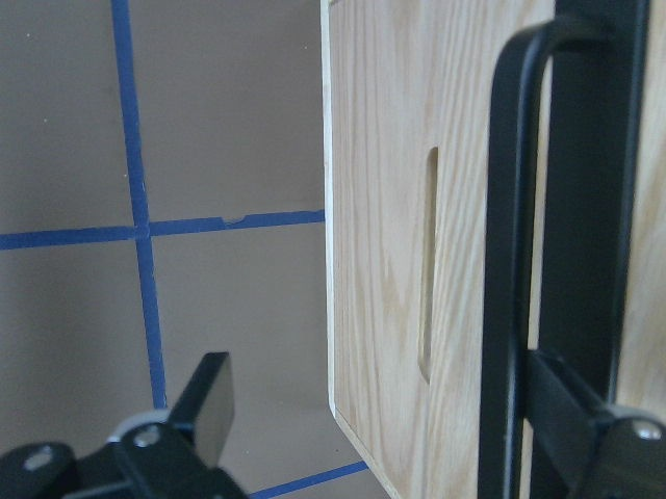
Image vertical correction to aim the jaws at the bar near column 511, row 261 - up
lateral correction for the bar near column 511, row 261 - right
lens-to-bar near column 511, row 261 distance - 12.7 cm
